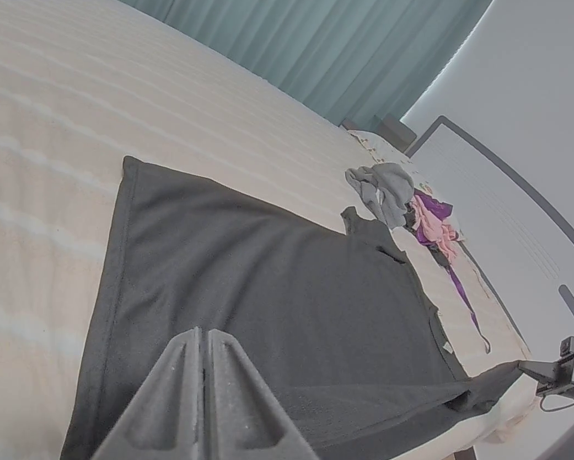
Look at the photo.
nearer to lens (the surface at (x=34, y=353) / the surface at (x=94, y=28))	surface at (x=34, y=353)
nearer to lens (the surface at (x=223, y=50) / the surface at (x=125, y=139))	surface at (x=125, y=139)
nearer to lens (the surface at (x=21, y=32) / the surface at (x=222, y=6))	surface at (x=21, y=32)
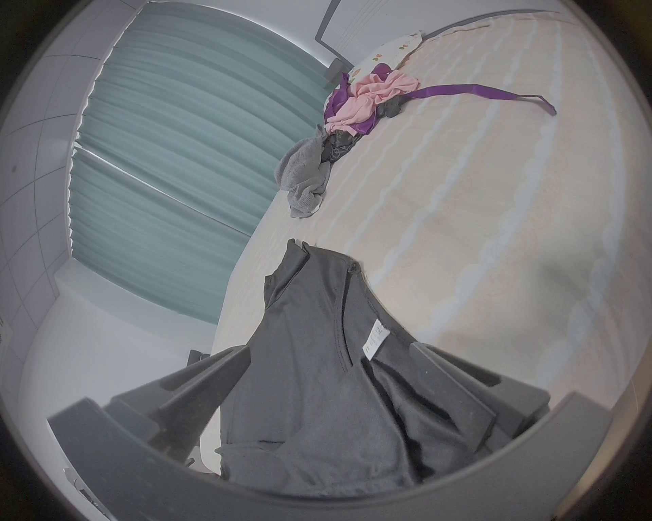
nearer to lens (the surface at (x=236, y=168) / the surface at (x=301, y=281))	surface at (x=301, y=281)
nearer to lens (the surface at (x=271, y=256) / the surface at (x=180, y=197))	surface at (x=271, y=256)
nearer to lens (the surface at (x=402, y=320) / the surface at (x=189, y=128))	surface at (x=402, y=320)
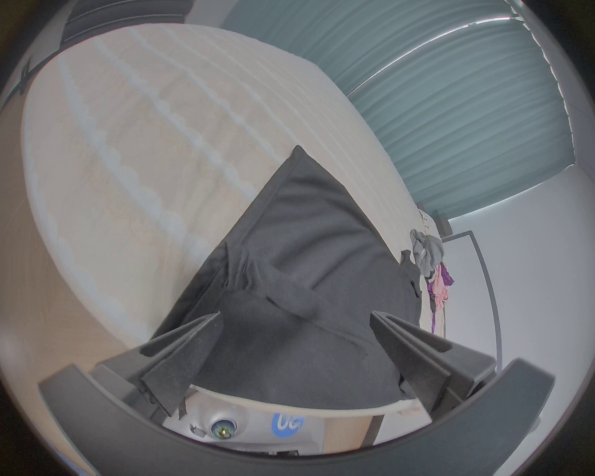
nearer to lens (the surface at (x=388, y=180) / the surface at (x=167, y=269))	surface at (x=167, y=269)
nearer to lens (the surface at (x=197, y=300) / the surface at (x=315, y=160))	surface at (x=197, y=300)
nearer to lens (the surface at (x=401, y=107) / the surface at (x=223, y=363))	surface at (x=223, y=363)
